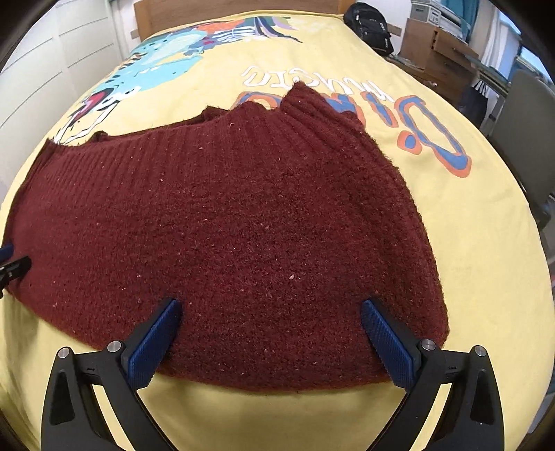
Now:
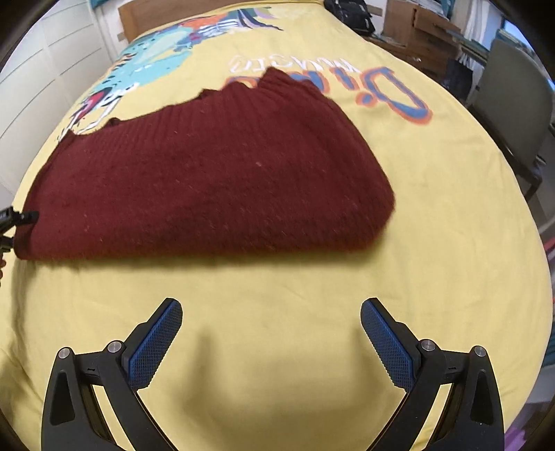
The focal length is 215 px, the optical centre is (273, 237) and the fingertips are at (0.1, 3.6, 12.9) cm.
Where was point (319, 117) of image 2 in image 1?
[365, 173]
